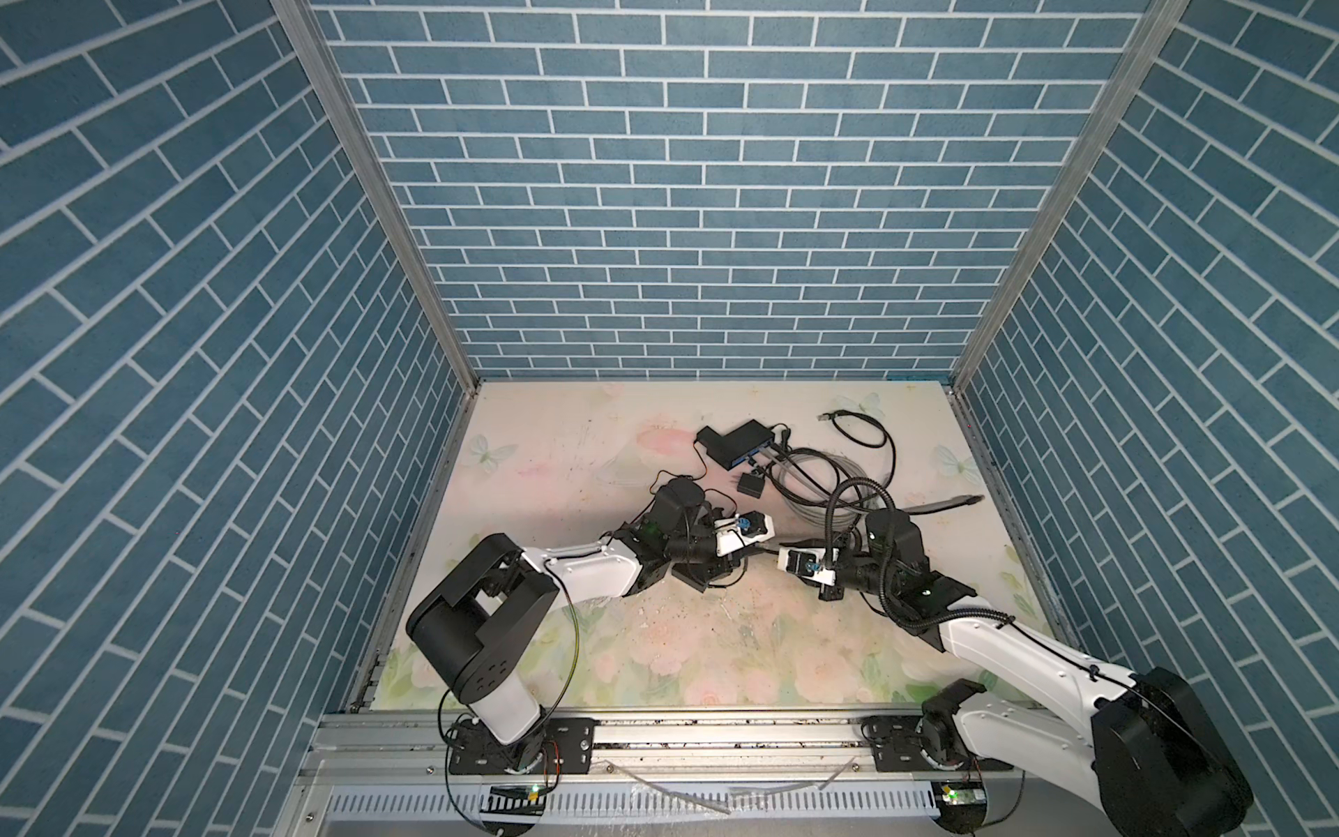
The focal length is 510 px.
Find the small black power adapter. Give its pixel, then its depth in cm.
(750, 484), 103.7 cm
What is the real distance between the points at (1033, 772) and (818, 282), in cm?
85.7
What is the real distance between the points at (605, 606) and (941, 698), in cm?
52.8
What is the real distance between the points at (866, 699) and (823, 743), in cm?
9.4
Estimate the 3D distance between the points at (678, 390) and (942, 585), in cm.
73.6
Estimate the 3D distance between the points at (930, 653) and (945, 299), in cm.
71.5
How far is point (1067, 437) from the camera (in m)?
0.923
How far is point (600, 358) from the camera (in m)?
1.235
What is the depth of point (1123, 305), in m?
0.799
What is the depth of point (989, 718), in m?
0.610
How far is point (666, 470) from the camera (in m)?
1.073
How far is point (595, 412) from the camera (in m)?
1.180
